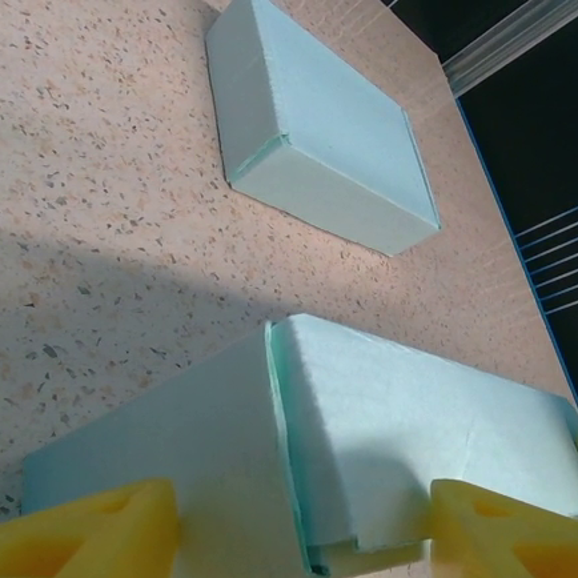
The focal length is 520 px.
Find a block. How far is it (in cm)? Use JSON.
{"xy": [318, 145], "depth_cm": 25.7}
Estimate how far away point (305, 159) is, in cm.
24.9
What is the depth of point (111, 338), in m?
0.180
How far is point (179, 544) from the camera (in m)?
0.094
